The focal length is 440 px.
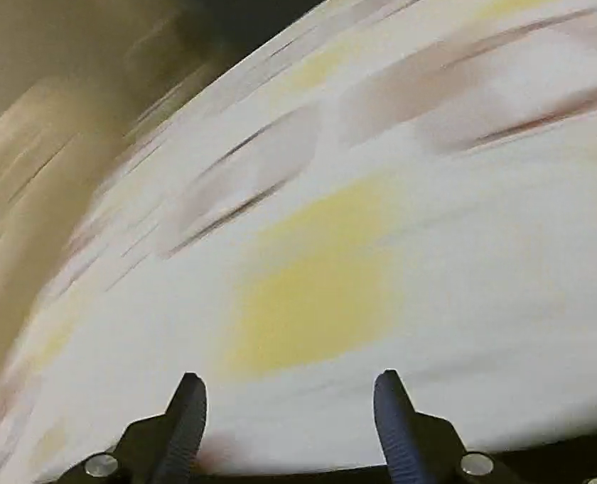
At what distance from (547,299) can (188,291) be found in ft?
1.374

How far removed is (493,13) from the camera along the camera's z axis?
0.485 meters

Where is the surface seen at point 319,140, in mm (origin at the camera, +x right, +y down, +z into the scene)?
(27, -132, 560)

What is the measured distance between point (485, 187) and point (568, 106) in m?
0.109

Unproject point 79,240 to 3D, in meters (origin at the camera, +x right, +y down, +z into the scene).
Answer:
(-0.672, -0.014, 1.229)

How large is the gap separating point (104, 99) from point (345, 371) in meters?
2.453

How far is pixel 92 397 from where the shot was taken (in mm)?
530

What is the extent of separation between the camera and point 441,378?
9.61 inches

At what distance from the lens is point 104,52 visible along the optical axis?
2.450 m

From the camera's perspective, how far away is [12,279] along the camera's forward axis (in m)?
1.222

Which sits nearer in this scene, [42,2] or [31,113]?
[31,113]

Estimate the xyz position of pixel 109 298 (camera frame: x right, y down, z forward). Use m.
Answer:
(-0.334, 0.096, 0.716)

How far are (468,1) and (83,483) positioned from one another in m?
0.709

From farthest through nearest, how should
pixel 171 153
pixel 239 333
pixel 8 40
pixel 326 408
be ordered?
pixel 8 40 → pixel 171 153 → pixel 239 333 → pixel 326 408

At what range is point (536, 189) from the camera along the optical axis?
28.0 centimetres

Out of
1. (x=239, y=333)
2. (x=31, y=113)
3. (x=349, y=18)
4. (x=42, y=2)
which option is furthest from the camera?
(x=42, y=2)

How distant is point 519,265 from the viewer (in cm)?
25.6

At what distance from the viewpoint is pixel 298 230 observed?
0.456 metres

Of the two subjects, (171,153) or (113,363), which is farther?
(171,153)

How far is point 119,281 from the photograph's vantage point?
2.400 ft

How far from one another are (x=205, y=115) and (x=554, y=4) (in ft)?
2.999

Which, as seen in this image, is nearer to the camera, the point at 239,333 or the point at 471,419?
the point at 471,419

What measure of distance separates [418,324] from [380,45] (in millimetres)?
533
